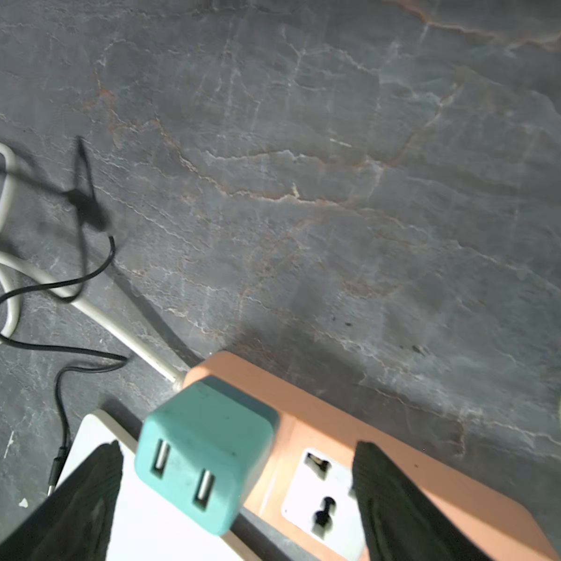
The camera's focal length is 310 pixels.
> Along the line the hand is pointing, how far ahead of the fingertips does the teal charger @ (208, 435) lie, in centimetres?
It's 1.4 cm.
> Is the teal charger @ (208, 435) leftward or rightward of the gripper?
For the teal charger @ (208, 435), it's left.
